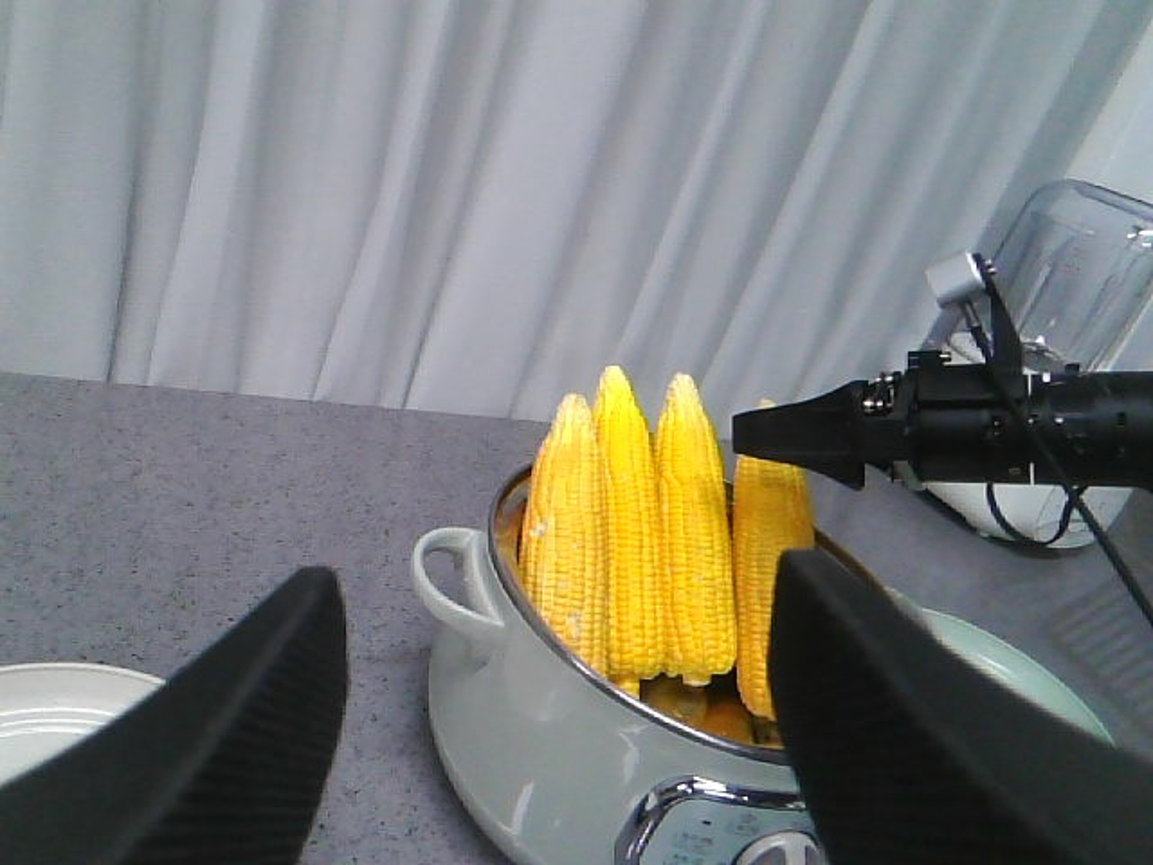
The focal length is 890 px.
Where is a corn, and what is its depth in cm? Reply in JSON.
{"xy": [690, 469], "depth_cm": 53.1}
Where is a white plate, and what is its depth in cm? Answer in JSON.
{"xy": [54, 703], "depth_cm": 42.3}
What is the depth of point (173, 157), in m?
0.664
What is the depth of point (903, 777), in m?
0.082
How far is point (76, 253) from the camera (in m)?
0.660
